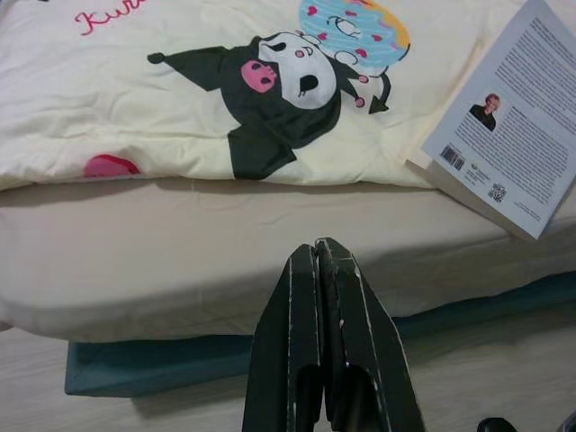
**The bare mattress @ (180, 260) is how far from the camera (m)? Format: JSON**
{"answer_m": 0.353}

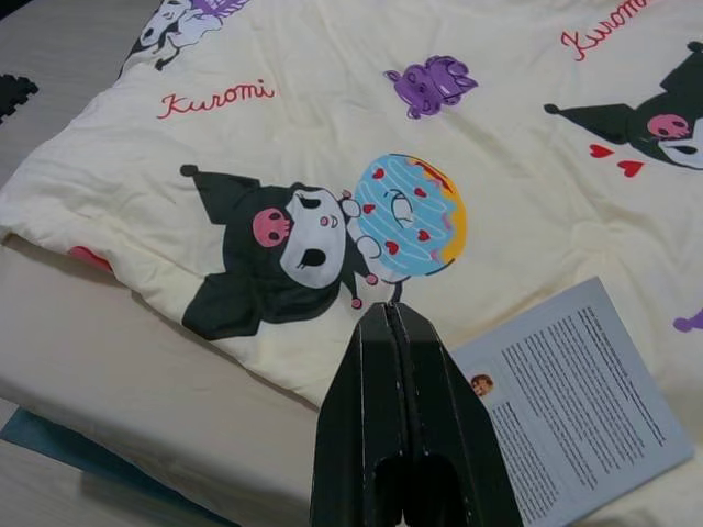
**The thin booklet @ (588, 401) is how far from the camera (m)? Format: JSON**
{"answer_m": 0.322}

